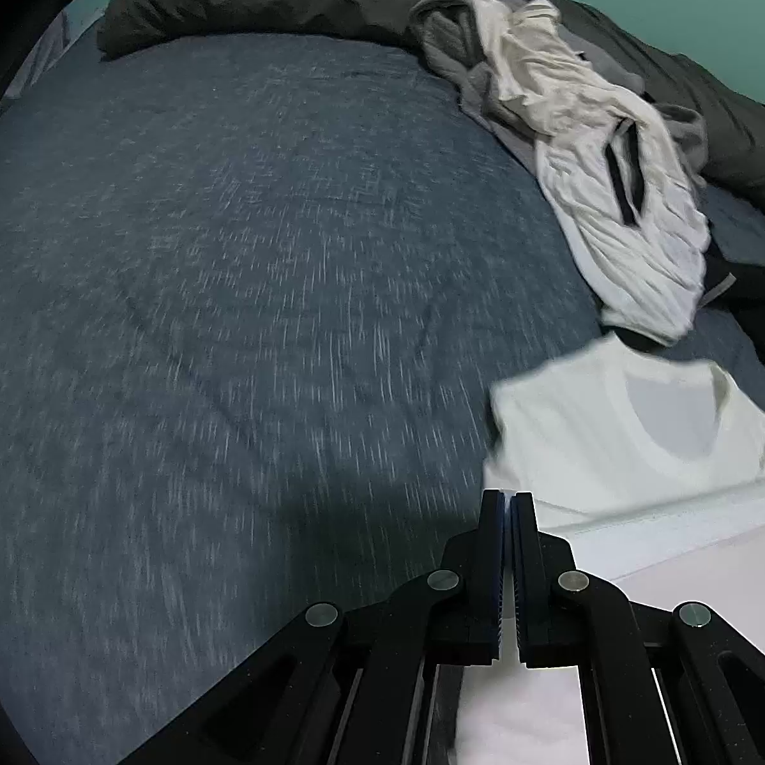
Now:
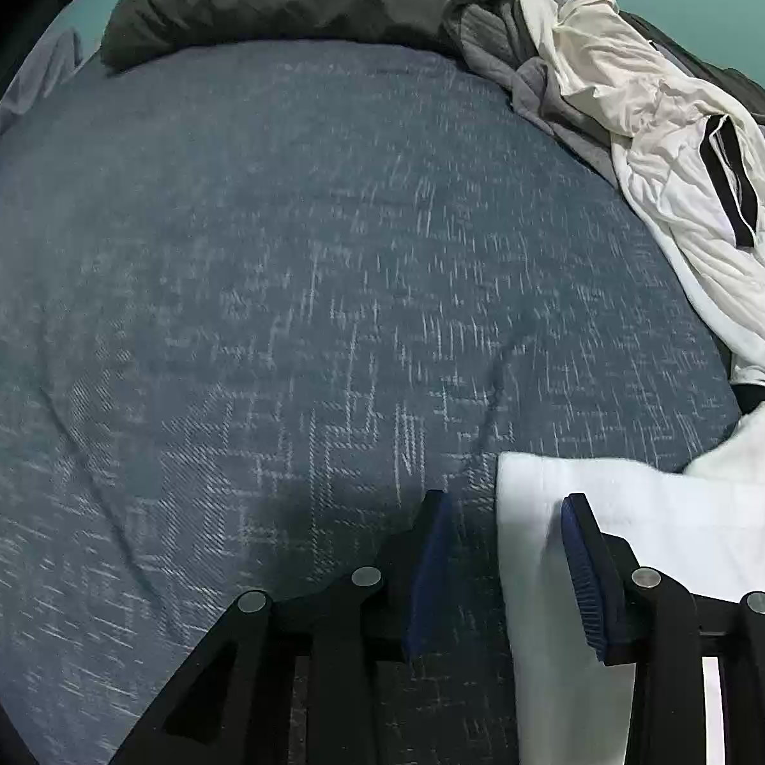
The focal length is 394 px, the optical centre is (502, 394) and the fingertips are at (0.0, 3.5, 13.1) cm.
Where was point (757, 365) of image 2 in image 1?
[618, 311]
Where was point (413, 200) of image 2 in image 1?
[381, 201]
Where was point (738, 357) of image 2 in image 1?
[606, 305]
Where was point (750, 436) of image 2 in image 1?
[597, 354]
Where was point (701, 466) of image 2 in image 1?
[553, 369]
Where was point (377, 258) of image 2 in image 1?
[360, 243]
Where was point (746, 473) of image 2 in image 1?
[593, 380]
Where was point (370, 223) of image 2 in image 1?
[354, 219]
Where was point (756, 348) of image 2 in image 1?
[620, 299]
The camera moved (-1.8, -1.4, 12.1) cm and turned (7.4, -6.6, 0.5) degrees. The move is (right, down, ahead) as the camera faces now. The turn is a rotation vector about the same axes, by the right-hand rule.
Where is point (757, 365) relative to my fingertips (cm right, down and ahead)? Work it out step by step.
Match in image 1: (618, 311)
Lens distortion: too large to triangulate
Estimated depth ≈ 20.8 cm
Right of the camera ≈ 15.9 cm
Down from the camera ≈ -1.8 cm
Offset = (right, down, depth) - fingertips = (15.9, -1.8, 20.8) - (0.0, 3.5, 13.1) = (15.9, -5.3, 7.7) cm
Between the fingers? no
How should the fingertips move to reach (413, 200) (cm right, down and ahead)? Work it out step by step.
Match in image 1: (381, 201)
Lens distortion: too large to triangulate
Estimated depth ≈ 19.2 cm
Right of the camera ≈ -4.9 cm
Down from the camera ≈ -10.6 cm
Offset = (right, down, depth) - fingertips = (-4.9, -10.6, 19.2) - (0.0, 3.5, 13.1) = (-4.9, -14.1, 6.1) cm
Between the fingers? no
